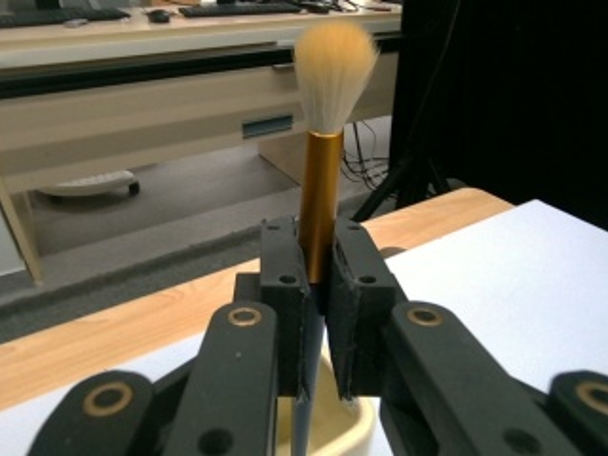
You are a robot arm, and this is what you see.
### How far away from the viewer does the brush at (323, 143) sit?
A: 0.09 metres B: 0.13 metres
A

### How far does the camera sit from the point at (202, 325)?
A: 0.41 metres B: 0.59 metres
A

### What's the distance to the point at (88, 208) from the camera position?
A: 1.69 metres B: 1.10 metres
A

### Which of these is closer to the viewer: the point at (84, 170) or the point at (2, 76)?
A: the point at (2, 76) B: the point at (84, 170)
A

